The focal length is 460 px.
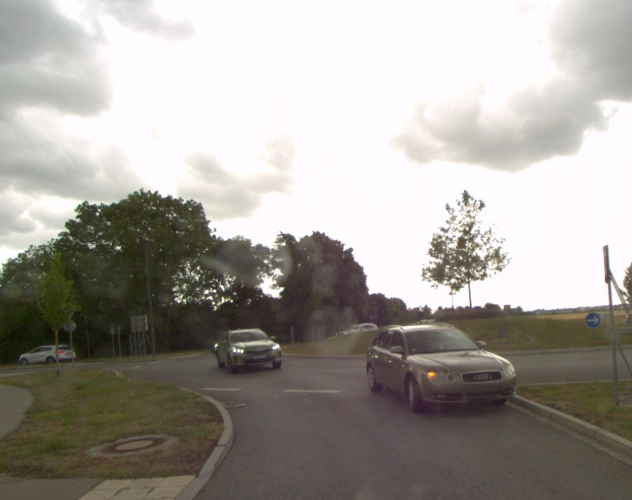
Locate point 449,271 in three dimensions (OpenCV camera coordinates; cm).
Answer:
(847, 127, 2809)

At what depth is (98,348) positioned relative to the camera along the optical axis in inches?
1972

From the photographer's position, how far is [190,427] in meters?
7.56

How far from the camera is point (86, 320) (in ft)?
148

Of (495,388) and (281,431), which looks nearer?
(495,388)

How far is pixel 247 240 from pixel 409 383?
53728 mm

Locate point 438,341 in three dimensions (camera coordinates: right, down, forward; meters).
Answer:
(2.39, 1.73, 8.50)

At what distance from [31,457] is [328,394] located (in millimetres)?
6008

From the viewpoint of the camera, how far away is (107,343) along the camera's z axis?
4934 centimetres

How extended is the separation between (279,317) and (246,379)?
3538cm

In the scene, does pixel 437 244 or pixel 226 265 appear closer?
pixel 437 244

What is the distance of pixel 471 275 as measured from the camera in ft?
86.7

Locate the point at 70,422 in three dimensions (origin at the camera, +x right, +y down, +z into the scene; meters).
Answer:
(-4.61, 3.29, 8.97)

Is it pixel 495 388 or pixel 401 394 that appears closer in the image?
pixel 495 388

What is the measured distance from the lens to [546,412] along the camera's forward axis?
21.1ft

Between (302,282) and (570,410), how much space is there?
153ft

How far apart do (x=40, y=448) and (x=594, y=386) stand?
33.4 ft

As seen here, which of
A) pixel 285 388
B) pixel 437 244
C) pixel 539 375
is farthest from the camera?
pixel 437 244

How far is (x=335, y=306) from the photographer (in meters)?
60.7

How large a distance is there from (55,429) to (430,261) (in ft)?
79.2

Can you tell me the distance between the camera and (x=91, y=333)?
49899 mm

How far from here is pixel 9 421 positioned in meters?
9.90

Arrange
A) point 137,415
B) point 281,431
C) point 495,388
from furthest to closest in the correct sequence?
point 137,415 → point 281,431 → point 495,388
